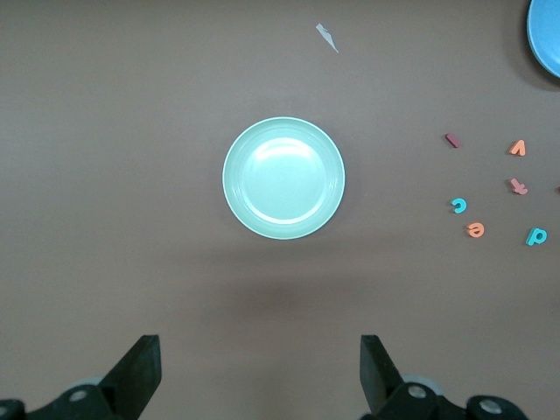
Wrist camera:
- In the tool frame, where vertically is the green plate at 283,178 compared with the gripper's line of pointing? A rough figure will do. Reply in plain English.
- 3in up relative to the gripper axis.
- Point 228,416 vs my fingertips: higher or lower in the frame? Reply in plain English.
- Point 228,416 is lower in the frame.
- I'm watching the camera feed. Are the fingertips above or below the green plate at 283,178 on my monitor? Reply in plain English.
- In the photo, the fingertips are below the green plate at 283,178.
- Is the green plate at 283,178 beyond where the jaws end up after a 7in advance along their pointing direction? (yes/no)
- Yes.
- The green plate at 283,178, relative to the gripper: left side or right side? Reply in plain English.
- Confirmed: right.
